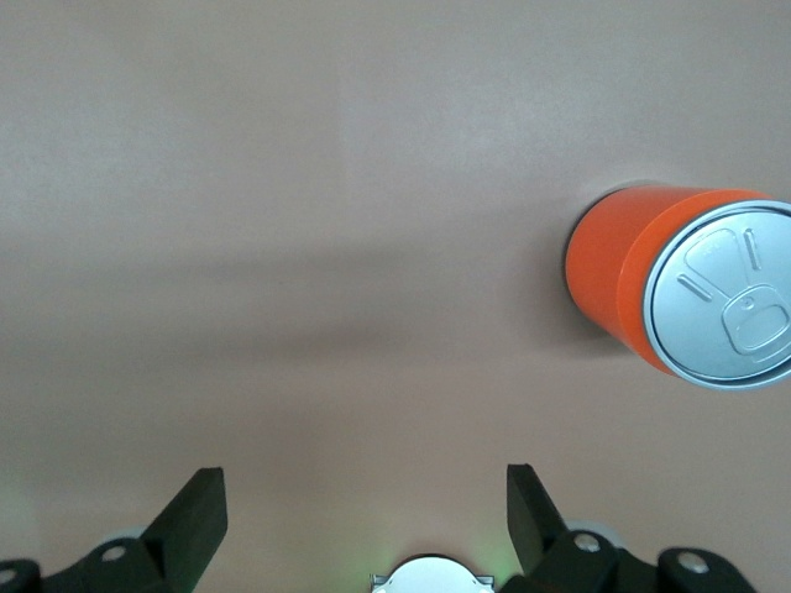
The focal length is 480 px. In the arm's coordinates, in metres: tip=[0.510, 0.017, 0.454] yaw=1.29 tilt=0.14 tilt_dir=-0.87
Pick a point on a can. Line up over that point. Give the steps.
Can: at (680, 271)
Where the gripper would land: (413, 262)
Offset right in the image ≈ 0.229 m
Offset up in the image ≈ 0.024 m
Image right, in the arm's axes = (cos(yaw), sin(yaw)) = (cos(1.29), sin(1.29)) = (0.277, 0.961)
Image up, in the arm's axes = (-sin(yaw), cos(yaw)) = (-0.961, 0.277)
Move = offset right × image right + offset up × image up = 0.229 × (0.277, 0.961) + 0.024 × (-0.961, 0.277) = (0.040, 0.227) m
Goal = tip + move = (0.510, 0.017) + (0.040, 0.227) = (0.550, 0.244) m
Length of the move = √(0.040² + 0.227²) = 0.230 m
Lined up to begin with (within 0.02 m)? 0.230 ≥ 0.02, so no
